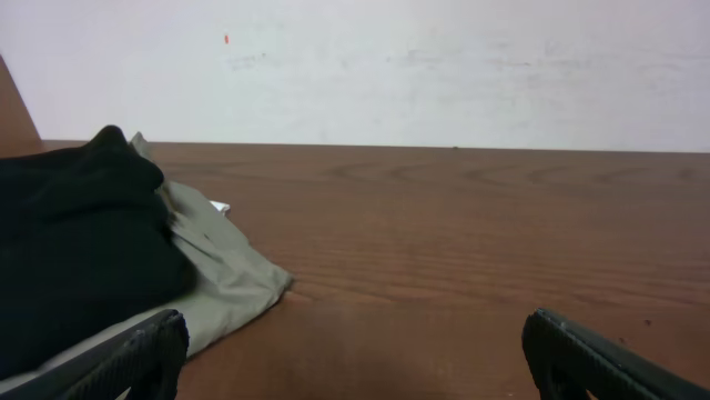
Q: how much left or right till im lined up with the black fabric seen at (94, 267)
Report lengths in millimetres. Just the number. Count right as positive.
A: -176
Q: How far forward, along the gripper's axis, is the black fabric seen at (94, 267) from the tips of the jaws? Report lengths in millimetres. Just the number.
A: 125
